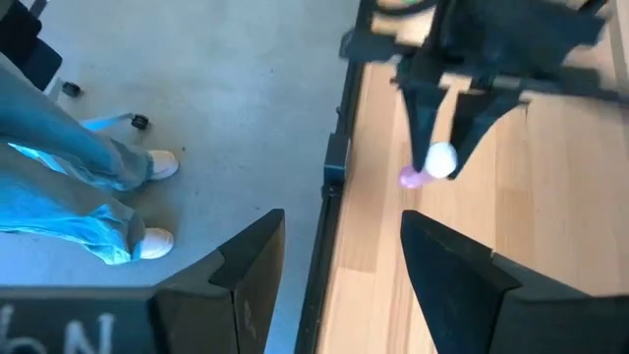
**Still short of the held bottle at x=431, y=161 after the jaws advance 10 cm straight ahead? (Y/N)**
Y

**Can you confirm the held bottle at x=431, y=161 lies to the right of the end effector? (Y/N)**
Y

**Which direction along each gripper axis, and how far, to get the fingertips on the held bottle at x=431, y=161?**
right 8.2 cm, down 2.1 cm, forward 14.4 cm

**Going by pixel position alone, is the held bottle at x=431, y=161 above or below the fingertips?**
above

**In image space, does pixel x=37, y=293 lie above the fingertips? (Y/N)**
N

